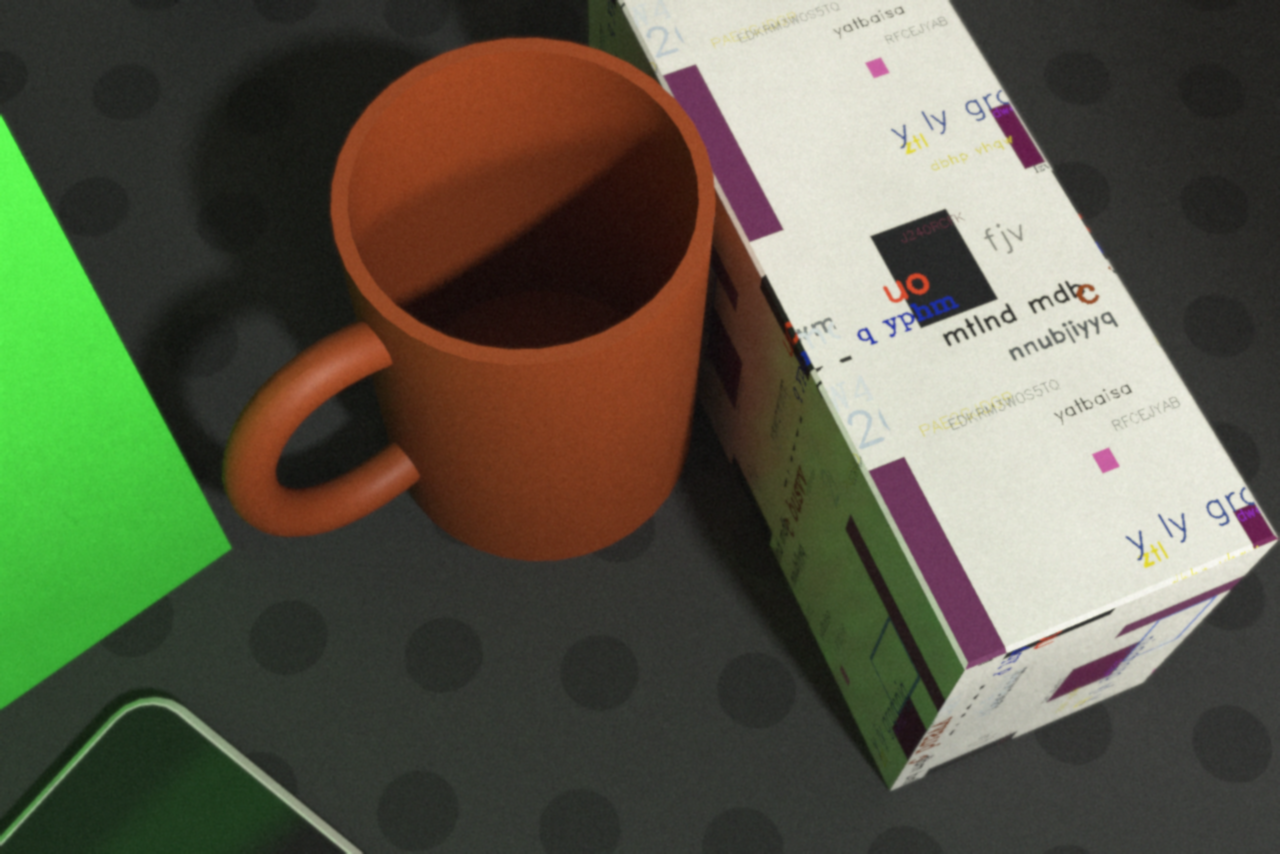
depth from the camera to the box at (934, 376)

Somewhere near 31.5 cm.

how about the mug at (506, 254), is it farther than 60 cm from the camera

no

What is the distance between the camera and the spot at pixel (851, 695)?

About 37.2 cm.

